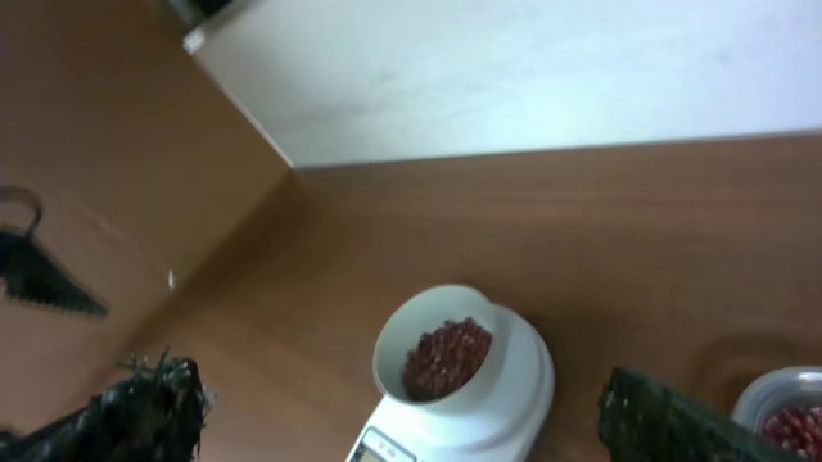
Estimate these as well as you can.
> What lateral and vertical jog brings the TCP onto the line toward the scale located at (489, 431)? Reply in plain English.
To face the scale head-on, the hand should translate 2.6 inches right and 8.5 inches down.
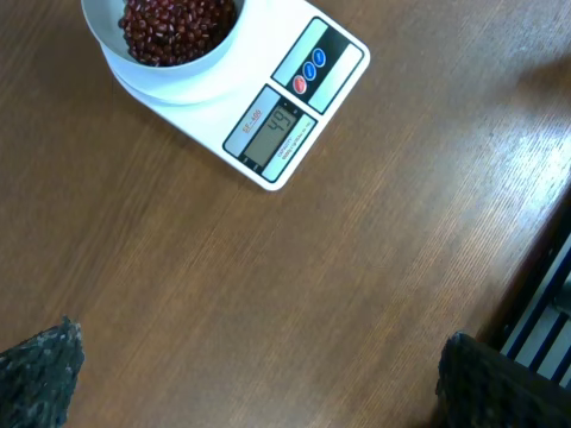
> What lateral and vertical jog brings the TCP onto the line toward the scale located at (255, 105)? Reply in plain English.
To face the scale head-on, the hand should translate 0.4 inches left and 0.4 inches up.
